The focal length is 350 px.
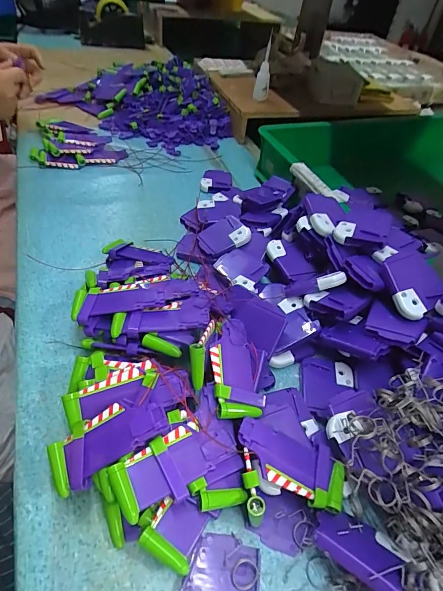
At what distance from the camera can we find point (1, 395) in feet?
2.206

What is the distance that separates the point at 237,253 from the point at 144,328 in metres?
0.164

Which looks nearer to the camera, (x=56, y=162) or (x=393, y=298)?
(x=393, y=298)

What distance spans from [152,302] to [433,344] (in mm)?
260

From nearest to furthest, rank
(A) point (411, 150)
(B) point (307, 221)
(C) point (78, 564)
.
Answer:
(C) point (78, 564) → (B) point (307, 221) → (A) point (411, 150)

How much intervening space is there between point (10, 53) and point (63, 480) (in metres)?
0.666

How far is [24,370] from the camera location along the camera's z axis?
0.334 metres

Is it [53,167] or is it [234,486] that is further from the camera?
[53,167]

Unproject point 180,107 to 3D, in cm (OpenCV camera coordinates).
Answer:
(-7.9, -36.3, 68.0)

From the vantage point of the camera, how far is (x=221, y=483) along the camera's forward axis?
25.8 cm

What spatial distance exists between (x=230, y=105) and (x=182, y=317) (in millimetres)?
507

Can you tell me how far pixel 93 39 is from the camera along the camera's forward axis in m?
0.921

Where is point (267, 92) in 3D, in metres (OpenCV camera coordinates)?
(0.090, -0.397, 0.690)

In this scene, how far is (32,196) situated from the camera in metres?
0.522

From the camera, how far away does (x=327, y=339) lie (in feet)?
1.133

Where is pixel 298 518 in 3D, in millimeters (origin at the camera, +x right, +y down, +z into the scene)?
(59, 171, 270)

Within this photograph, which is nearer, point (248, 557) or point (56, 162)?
point (248, 557)

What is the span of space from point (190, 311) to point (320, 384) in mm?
146

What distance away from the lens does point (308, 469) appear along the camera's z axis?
0.883ft

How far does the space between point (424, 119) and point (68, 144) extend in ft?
2.103

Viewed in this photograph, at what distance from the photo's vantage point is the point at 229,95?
2.212 feet

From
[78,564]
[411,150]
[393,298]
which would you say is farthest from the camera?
[411,150]

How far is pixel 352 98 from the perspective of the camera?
2.344 feet
